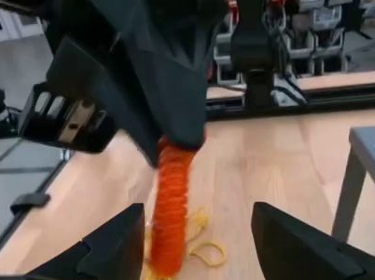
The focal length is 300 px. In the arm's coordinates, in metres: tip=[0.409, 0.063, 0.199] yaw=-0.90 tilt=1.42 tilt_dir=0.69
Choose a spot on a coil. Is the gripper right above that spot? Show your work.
Coil: pixel (172, 213)
Going straight down, the gripper lands at: (197, 214)
Error right in the picture ≈ -0.008 m
Error up in the picture ≈ -0.005 m
Picture right, in the arm's axes = (cos(yaw), sin(yaw)) = (cos(-0.90), sin(-0.90)) = (0.622, -0.783)
Picture up, in the arm's axes = (-sin(yaw), cos(yaw)) = (0.783, 0.622)
Move = error right · picture right + error up · picture up = -0.008 · (0.622, -0.783) + (-0.005) · (0.783, 0.622) = (-0.009, 0.003) m
New position = tip + move = (0.409, 0.063) + (-0.009, 0.003) = (0.400, 0.066) m
Length of the move = √((-0.009)² + 0.003²) = 0.009 m
Lined up (within 0.02 m)? 0.009 < 0.02, so yes
